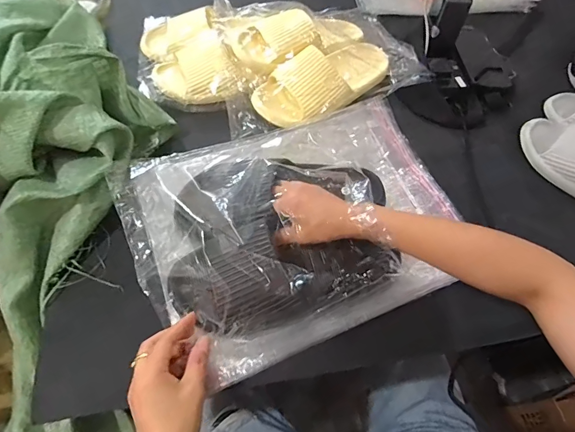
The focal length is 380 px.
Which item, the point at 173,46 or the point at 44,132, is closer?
the point at 44,132

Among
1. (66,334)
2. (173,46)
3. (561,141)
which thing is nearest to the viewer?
(66,334)

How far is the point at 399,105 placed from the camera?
1.986 feet

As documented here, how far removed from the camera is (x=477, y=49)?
0.73 m

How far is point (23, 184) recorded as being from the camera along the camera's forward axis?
0.48m

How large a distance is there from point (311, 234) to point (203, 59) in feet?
1.24

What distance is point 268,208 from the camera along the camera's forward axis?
1.353 ft

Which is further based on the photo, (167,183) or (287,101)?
(287,101)

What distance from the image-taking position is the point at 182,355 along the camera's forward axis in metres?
0.41

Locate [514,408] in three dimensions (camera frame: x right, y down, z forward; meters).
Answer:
(0.630, 0.526, 1.046)

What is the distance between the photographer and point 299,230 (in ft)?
1.35

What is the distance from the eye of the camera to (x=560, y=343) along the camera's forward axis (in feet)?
1.09

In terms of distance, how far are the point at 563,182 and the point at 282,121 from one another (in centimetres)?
44.0

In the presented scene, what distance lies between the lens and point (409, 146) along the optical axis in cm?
58.7

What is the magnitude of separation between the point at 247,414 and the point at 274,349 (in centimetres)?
27.2

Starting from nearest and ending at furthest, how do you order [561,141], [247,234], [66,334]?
[247,234] < [66,334] < [561,141]

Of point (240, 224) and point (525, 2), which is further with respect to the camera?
point (525, 2)

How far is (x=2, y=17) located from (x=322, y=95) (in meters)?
0.51

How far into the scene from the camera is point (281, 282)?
0.40m

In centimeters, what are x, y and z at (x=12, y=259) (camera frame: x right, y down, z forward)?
(-32.8, 5.1, 48.2)

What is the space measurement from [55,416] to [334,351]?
299 millimetres

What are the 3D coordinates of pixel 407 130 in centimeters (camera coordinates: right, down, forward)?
(19.4, -13.8, 59.3)

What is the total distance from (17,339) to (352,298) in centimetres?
40.0
